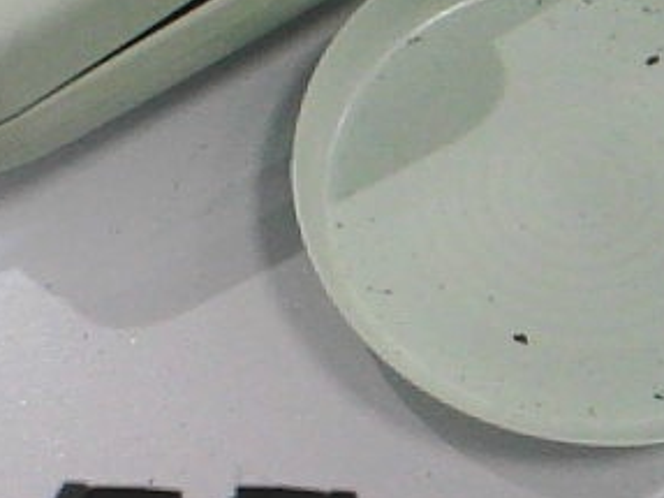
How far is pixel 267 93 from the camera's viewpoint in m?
0.407

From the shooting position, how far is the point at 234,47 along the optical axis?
38.3 cm

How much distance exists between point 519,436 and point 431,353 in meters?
0.037

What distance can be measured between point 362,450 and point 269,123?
4.77 inches

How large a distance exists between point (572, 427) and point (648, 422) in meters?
0.022

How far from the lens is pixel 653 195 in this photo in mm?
382

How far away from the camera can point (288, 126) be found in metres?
0.402

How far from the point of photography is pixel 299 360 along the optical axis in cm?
36.6

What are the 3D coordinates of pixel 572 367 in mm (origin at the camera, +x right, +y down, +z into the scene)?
(73, 37, 358)

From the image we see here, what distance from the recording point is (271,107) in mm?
405

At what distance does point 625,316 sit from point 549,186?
0.163 feet

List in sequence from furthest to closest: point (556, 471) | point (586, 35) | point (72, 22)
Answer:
1. point (586, 35)
2. point (556, 471)
3. point (72, 22)

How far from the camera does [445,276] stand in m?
0.371

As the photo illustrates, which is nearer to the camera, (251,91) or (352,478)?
(352,478)

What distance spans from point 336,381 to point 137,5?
0.430ft

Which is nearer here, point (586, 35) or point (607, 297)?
point (607, 297)

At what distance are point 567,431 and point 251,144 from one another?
0.144m

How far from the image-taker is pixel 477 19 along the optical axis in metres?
0.411

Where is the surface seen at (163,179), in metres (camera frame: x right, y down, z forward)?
(-0.059, -0.024, 0.394)

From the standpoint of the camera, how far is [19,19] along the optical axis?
31.1 centimetres

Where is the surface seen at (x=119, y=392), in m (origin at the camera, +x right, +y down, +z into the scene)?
(-0.069, 0.047, 0.363)

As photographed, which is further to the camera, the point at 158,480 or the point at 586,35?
the point at 586,35

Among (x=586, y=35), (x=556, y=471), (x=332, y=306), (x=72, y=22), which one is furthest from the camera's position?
(x=586, y=35)
